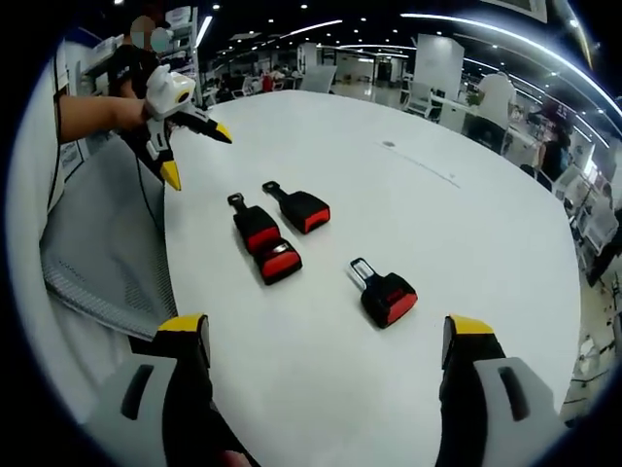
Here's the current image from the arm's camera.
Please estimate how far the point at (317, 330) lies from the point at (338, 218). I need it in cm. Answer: I'd say 18.9 cm.
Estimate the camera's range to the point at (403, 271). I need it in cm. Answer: Around 26.1 cm.
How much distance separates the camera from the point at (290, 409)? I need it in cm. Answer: It's roughly 14.3 cm from the lens.
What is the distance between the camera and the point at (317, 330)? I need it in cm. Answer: That's 20.7 cm.
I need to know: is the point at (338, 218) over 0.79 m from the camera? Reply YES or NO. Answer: NO
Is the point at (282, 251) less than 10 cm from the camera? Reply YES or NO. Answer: NO
